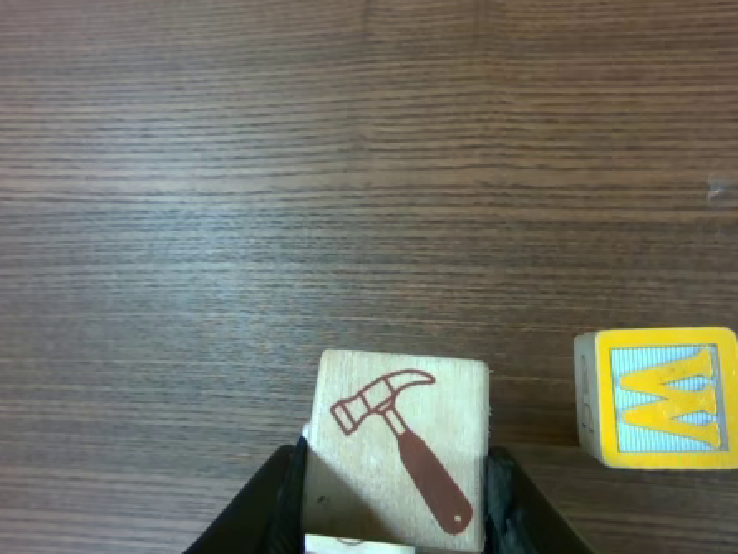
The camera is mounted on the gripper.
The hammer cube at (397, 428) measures 29 mm across.
